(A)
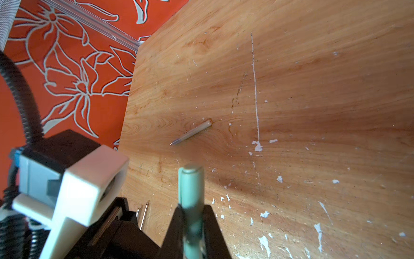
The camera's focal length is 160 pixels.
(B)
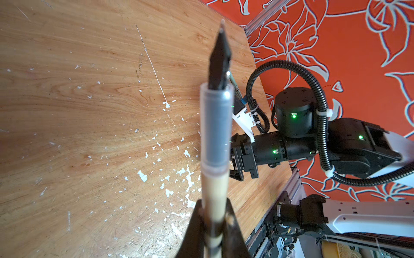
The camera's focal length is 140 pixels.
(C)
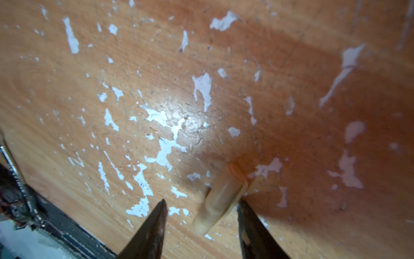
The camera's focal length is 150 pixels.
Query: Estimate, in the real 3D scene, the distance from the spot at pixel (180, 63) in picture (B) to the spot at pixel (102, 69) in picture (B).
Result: That's roughly 178 mm.
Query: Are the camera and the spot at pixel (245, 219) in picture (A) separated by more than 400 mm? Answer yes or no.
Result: no
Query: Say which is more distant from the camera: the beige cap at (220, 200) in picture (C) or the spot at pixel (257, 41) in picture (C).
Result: The beige cap at (220, 200) in picture (C) is deeper.
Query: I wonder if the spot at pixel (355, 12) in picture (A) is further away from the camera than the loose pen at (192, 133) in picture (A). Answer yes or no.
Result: no
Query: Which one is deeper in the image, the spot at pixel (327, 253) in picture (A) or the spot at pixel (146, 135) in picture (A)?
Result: I'd go with the spot at pixel (146, 135) in picture (A).
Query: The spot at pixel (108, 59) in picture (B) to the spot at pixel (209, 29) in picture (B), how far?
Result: roughly 382 mm
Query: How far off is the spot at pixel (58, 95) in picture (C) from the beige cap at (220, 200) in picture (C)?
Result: My estimate is 153 mm.
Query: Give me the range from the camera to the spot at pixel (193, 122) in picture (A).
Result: Roughly 326 mm.
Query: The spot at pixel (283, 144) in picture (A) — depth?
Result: Somewhere near 203 mm.
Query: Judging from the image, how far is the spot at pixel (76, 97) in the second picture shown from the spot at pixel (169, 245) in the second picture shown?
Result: I'd say 265 mm.
